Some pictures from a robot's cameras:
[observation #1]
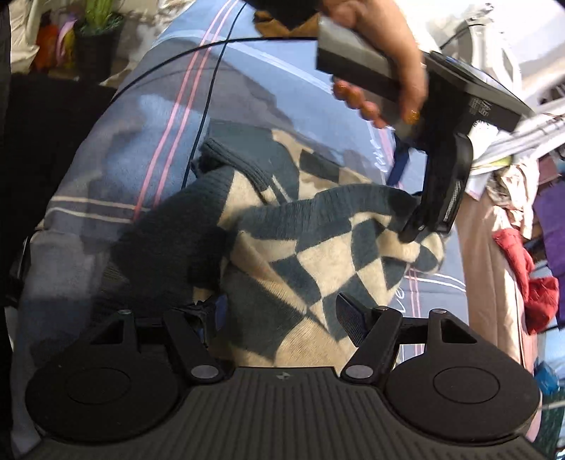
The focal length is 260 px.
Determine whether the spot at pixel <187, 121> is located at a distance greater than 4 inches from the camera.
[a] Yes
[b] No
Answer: a
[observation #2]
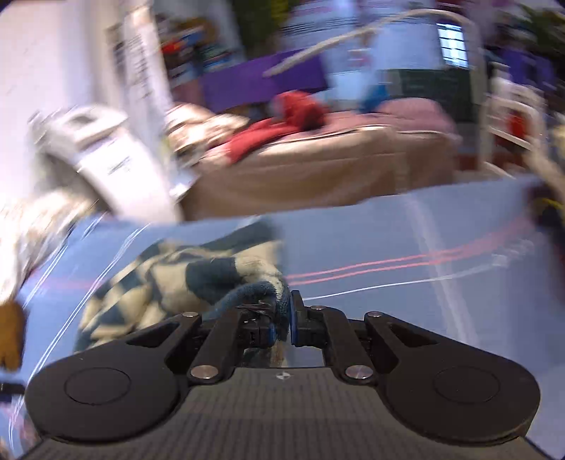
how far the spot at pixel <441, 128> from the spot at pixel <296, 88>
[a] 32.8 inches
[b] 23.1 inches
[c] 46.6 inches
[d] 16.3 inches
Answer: c
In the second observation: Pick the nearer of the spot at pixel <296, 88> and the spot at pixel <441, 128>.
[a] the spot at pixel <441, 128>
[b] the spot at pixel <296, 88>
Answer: a
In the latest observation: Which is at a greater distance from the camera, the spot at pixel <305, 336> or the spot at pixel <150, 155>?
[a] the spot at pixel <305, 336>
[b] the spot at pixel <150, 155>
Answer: b
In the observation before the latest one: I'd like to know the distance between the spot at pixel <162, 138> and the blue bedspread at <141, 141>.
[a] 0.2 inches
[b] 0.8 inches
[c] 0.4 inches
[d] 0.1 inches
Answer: b
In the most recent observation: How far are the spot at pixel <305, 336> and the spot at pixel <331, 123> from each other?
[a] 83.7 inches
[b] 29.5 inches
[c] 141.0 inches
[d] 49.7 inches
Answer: d
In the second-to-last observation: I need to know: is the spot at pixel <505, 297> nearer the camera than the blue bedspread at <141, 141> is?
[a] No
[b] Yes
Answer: a
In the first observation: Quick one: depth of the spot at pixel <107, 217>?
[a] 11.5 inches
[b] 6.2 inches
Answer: b
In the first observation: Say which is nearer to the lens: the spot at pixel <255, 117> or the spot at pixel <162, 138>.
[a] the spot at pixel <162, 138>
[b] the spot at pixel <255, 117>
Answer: a
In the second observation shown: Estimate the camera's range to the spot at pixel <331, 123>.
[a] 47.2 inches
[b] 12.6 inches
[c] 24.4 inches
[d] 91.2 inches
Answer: a
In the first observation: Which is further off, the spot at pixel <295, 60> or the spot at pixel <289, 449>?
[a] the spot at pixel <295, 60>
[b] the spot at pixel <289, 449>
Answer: a
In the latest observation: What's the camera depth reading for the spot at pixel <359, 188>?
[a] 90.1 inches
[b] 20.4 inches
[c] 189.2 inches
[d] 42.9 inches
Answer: d
